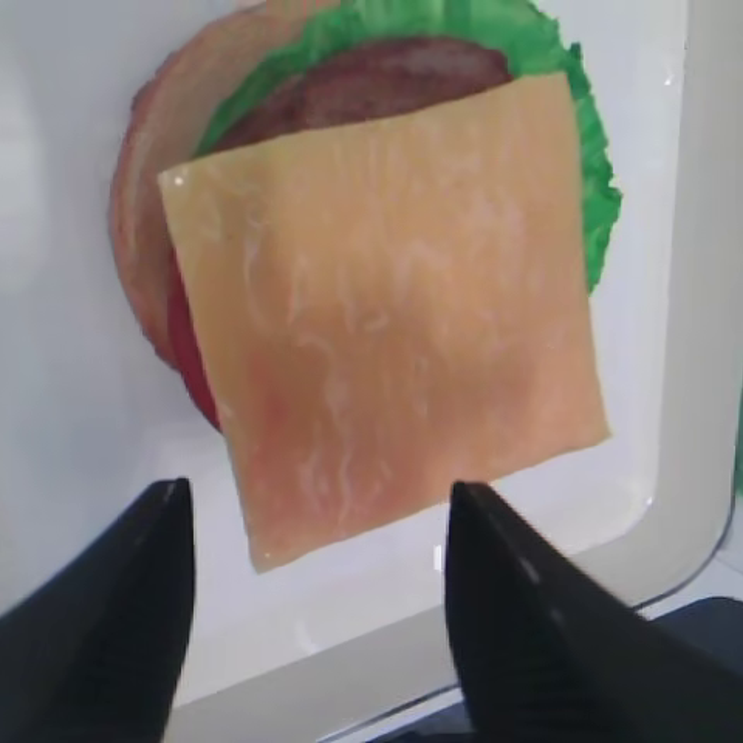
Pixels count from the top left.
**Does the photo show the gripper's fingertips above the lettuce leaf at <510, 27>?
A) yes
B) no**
B) no

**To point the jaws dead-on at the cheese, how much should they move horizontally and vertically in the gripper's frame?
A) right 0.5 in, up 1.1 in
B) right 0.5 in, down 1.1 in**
A) right 0.5 in, up 1.1 in

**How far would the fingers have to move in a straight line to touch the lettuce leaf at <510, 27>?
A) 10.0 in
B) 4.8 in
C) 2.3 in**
B) 4.8 in

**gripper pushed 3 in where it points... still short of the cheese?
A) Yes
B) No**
B) No

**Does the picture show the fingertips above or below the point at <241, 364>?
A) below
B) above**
A) below

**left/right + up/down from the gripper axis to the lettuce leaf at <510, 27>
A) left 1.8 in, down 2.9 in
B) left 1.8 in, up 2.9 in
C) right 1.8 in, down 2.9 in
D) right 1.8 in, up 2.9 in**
D) right 1.8 in, up 2.9 in

